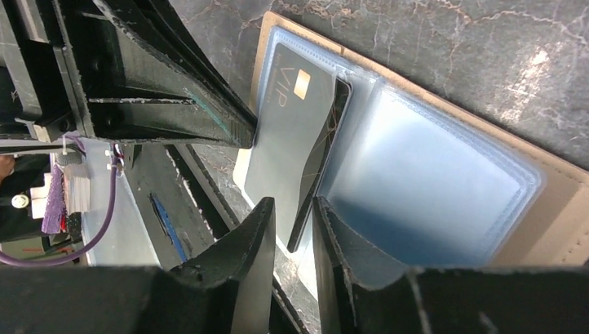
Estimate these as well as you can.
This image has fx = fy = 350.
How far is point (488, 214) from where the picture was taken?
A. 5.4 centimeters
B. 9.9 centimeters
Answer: B
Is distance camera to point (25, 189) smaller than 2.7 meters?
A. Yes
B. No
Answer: A
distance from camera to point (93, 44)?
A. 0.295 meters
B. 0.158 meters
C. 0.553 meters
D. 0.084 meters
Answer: B
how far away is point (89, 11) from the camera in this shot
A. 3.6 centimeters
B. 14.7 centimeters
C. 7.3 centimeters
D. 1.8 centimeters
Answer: B
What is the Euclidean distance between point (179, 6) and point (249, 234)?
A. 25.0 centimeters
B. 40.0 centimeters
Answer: A
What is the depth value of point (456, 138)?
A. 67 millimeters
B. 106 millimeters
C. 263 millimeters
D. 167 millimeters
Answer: B
